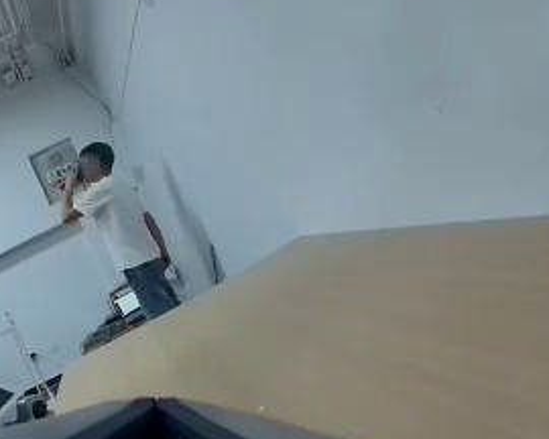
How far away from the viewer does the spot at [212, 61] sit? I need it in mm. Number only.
1168
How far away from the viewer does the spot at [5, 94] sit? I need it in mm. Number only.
2091
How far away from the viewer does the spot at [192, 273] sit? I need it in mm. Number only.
2782
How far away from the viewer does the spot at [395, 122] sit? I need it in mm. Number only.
773
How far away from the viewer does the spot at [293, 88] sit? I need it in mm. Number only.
958
